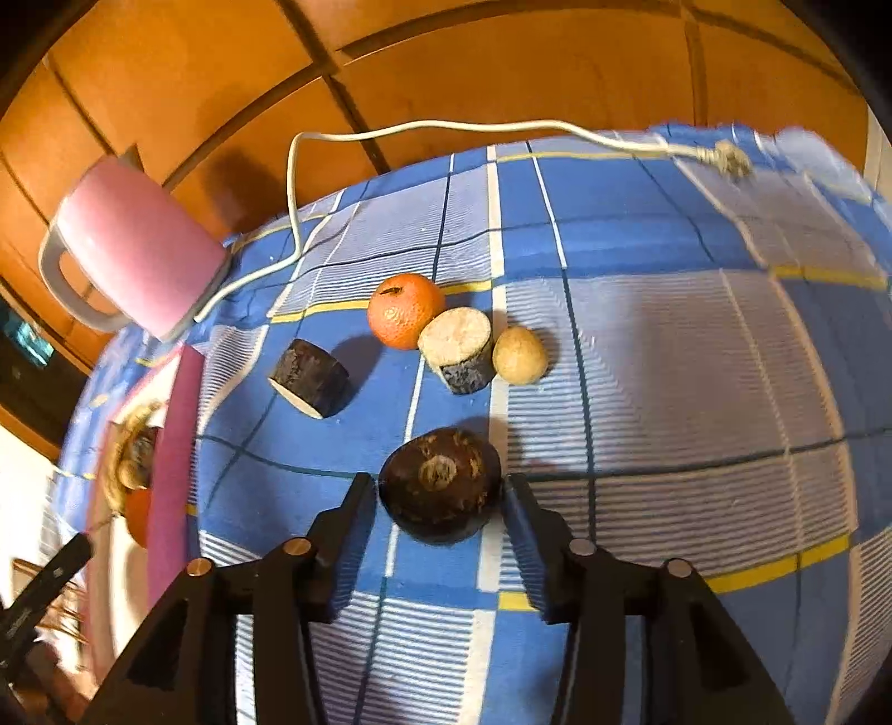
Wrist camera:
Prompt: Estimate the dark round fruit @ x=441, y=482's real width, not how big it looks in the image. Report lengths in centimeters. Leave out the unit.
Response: 4.2

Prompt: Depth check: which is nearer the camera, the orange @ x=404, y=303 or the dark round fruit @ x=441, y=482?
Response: dark round fruit

